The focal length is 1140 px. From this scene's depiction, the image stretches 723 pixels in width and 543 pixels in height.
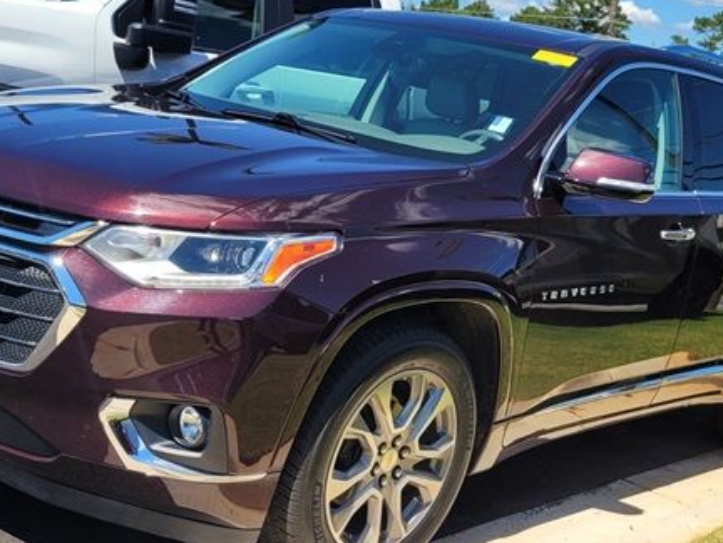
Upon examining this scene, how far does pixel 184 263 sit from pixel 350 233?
514mm

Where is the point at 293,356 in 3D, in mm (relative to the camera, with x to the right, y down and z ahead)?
(-189, 235, 3156)

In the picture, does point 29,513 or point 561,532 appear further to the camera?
point 561,532

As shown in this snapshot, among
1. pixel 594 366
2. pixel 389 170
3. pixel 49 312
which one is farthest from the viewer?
pixel 594 366

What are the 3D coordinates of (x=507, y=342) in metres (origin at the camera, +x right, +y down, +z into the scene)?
(0.50, 0.24, 3.89)

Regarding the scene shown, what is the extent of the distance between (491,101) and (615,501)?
1.88 metres

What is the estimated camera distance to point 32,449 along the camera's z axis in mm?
3185

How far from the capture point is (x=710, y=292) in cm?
491

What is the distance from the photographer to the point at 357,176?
3.50 meters

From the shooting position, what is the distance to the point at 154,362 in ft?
10.0

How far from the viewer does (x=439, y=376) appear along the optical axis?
12.2 ft

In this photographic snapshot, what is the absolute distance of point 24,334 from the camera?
3.12 m

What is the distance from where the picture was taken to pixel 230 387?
3072 mm

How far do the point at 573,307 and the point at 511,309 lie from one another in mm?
377

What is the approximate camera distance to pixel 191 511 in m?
3.20

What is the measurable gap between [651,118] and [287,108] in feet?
5.11

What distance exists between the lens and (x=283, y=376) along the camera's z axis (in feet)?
10.3

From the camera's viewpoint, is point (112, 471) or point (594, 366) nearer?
point (112, 471)

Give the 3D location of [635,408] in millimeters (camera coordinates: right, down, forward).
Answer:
(1161, 579, 4834)

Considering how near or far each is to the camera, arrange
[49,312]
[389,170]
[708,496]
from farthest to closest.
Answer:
[708,496], [389,170], [49,312]

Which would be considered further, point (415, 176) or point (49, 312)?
point (415, 176)

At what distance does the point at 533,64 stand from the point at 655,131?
68cm

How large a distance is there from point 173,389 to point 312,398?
433 millimetres
